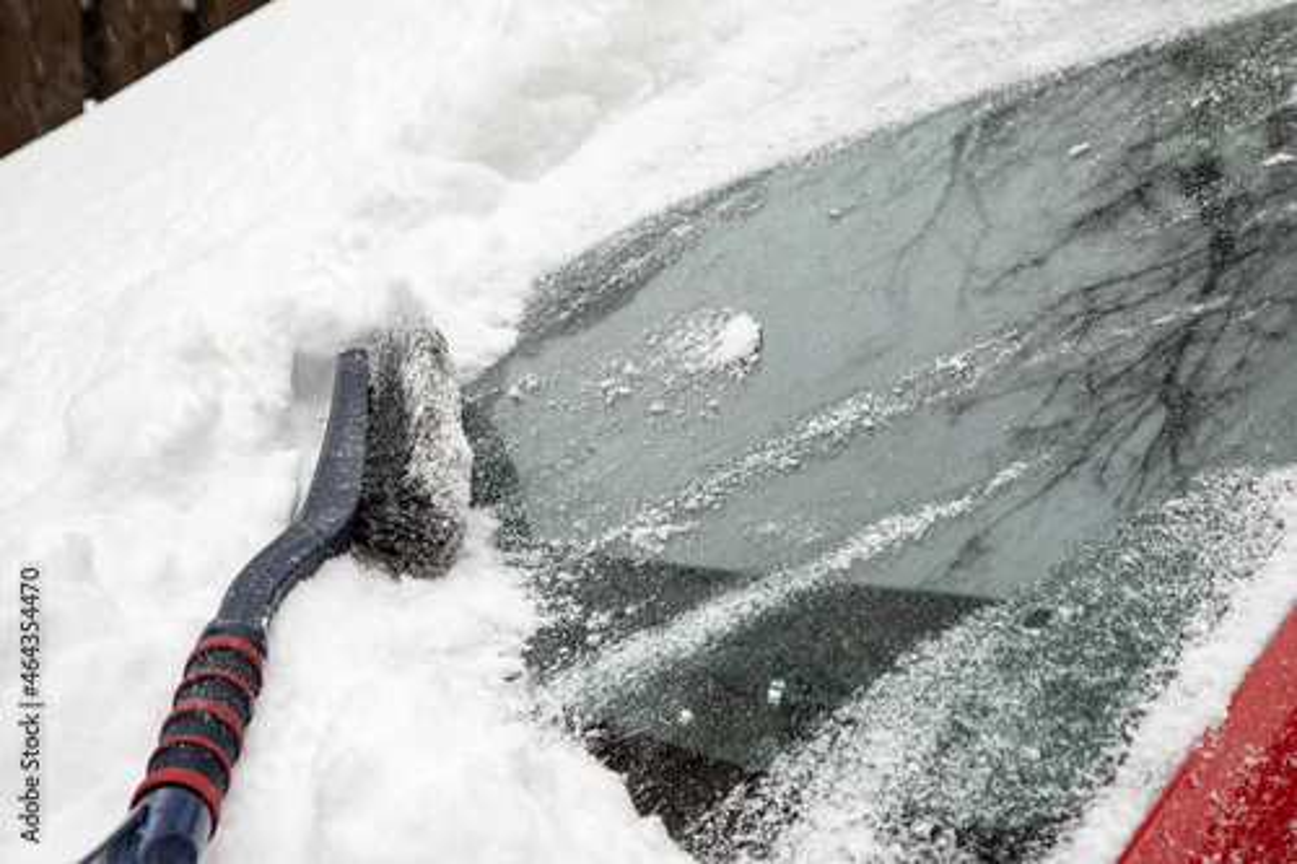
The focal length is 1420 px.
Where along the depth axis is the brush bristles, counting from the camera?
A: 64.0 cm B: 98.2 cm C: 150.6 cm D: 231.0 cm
B
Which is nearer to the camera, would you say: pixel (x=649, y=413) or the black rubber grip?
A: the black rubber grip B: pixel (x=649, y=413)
A
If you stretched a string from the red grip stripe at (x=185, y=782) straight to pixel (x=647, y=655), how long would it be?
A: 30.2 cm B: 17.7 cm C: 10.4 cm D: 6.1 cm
A
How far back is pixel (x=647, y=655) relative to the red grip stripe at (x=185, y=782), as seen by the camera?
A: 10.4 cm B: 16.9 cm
B
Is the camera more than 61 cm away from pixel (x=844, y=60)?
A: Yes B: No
A
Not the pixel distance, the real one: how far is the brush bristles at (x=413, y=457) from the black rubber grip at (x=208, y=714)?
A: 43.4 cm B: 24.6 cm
B
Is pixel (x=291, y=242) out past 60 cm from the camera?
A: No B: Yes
B
